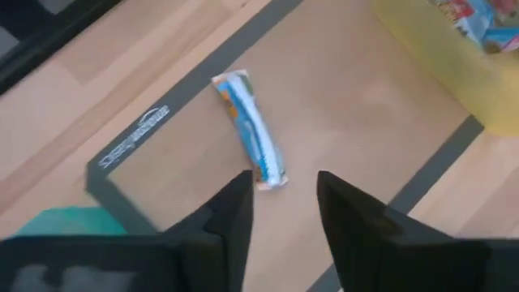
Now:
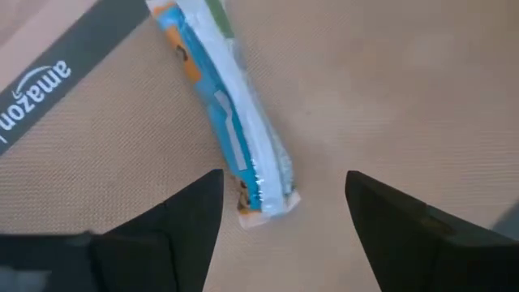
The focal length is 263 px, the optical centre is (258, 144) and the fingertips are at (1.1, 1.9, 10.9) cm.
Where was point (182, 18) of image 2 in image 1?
[229, 86]
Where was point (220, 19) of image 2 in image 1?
[248, 86]
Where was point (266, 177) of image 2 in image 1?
[270, 163]
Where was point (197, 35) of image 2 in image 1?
[237, 94]
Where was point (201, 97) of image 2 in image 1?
[236, 125]
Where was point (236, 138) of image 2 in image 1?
[255, 143]
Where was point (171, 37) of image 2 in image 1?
[223, 95]
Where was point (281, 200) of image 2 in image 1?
[278, 177]
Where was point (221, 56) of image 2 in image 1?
[248, 104]
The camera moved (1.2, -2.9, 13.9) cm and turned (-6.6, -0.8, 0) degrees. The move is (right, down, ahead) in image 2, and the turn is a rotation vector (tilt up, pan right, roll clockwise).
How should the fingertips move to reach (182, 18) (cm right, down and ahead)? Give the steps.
Match in image 1: (229, 86)
Lens distortion: small
Without the rotation = (229, 86) rotated by (6.6, 0.8, 0) degrees = (232, 53)
Parallax in x = 232 - 182 = 50 px
Pixels from centre = 232 - 258 = -26 px
Depth = (focal length · move right - pixels from centre · move ahead) / parallax = (263 · 1.2 - (-26) · 13.9) / 50 = (315.6 - (-361.4)) / 50 = 677 / 50 = 13.5 cm
Right of the camera = (x - centre x) · depth / focal length = (182 - 258) · 13.5 / 263 = -3.9 cm
Down from the camera = (y - centre y) · depth / focal length = (18 - 144) · 13.5 / 263 = -6.5 cm
Offset = (right, down, depth) - fingertips = (-3.9, -6.5, 13.5) - (1.1, 1.9, 10.9) = (-5.0, -8.4, 2.6) cm
Between the fingers? no
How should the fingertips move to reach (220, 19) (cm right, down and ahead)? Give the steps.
Match in image 1: (248, 86)
Lens distortion: small
Without the rotation = (248, 86) rotated by (6.6, 0.8, 0) degrees = (251, 53)
Parallax in y = 53 - 19 = 34 px
Pixels from centre = 53 - 144 = -91 px
Depth = (focal length · move down - pixels from centre · move ahead) / parallax = (263 · (-2.9) - (-91) · 13.9) / 34 = (-762.7 - (-1264.9)) / 34 = 502.2 / 34 = 14.8 cm
Right of the camera = (x - centre x) · depth / focal length = (220 - 258) · 14.8 / 263 = -2.1 cm
Down from the camera = (y - centre y) · depth / focal length = (19 - 144) · 14.8 / 263 = -7.0 cm
Offset = (right, down, depth) - fingertips = (-2.1, -7.0, 14.8) - (1.1, 1.9, 10.9) = (-3.2, -8.9, 3.9) cm
Between the fingers? no
